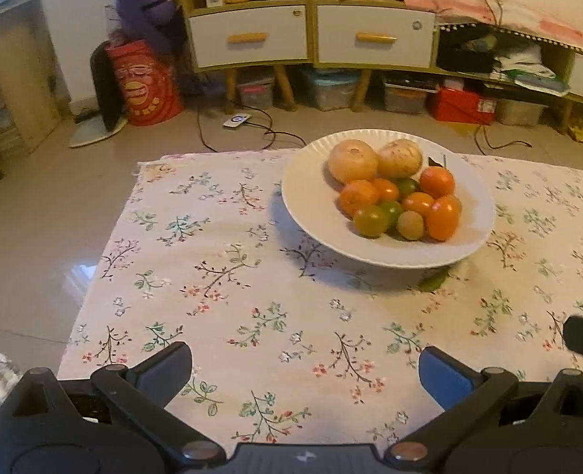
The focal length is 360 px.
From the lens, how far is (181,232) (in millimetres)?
361

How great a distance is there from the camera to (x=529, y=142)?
3.440ft

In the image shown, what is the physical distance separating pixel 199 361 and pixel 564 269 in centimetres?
37.0

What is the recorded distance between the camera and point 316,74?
1.13 metres

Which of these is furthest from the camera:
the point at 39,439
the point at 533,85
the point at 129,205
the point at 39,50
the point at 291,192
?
the point at 39,50

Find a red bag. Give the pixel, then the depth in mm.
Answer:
(146,82), 1139 mm

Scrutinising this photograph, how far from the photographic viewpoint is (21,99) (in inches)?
46.72

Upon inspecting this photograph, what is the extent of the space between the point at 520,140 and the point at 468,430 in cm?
133.5

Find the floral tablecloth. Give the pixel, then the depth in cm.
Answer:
(268,302), 30.1 cm

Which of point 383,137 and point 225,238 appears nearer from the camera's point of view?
point 225,238

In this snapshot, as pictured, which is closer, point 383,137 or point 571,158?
point 383,137

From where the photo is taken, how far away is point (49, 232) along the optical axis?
3.019ft

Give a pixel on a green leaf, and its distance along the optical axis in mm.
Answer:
(433, 281), 304 mm

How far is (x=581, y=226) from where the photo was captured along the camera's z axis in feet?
1.09

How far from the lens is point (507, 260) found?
0.31 meters

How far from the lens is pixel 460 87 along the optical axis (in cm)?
105.8

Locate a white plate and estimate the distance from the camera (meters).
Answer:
(311, 197), 0.349 meters

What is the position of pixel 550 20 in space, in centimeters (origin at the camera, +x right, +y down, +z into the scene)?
(91.0, -81.3, 83.4)

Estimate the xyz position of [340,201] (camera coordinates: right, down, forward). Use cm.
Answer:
(4.8, -3.6, 34.5)

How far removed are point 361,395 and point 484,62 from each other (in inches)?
45.19

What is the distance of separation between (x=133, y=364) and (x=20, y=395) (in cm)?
21.4
